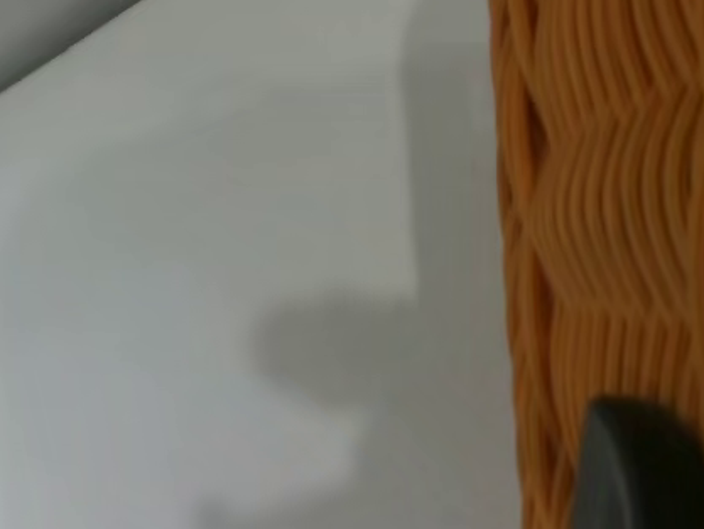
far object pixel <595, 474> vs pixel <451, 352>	pixel <451, 352>
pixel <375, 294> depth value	33.5 cm
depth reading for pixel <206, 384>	33.4 cm
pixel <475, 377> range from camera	32.6 cm
